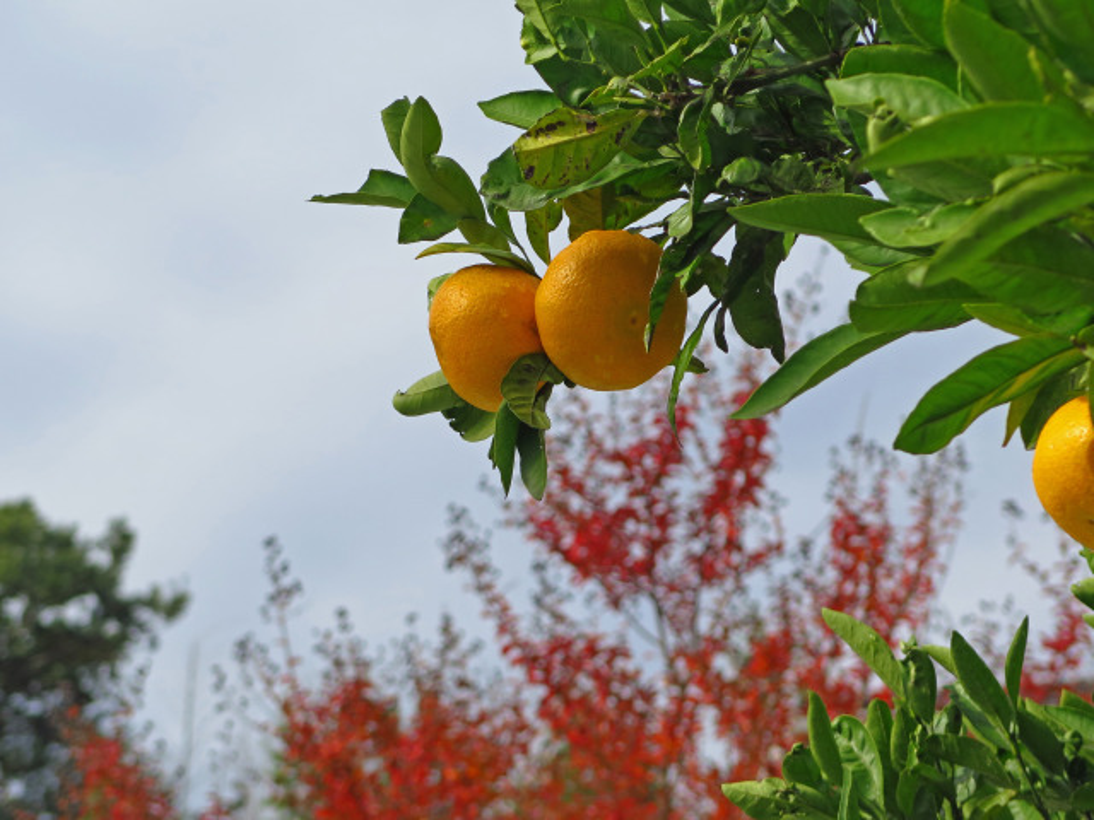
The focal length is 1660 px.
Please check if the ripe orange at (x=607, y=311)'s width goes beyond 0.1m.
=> No
